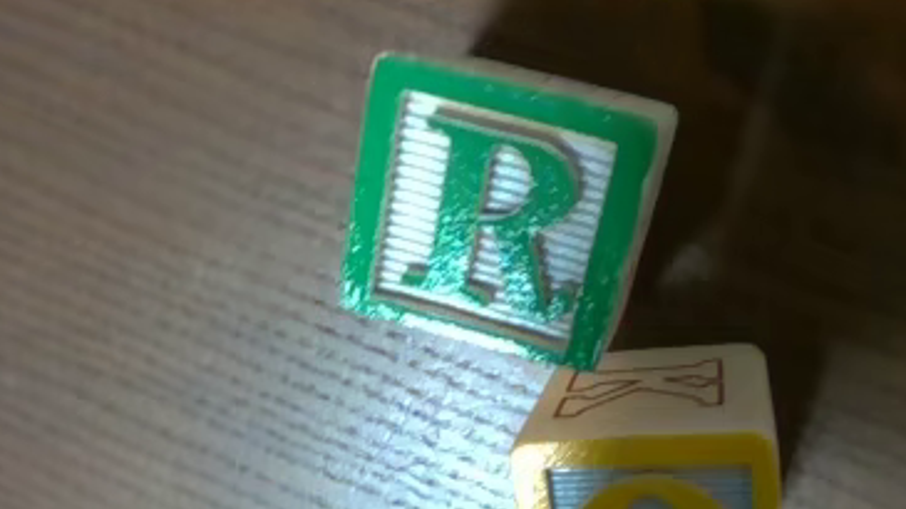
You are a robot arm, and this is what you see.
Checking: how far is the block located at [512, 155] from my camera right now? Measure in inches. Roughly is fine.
3in
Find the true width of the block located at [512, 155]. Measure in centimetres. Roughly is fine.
3cm
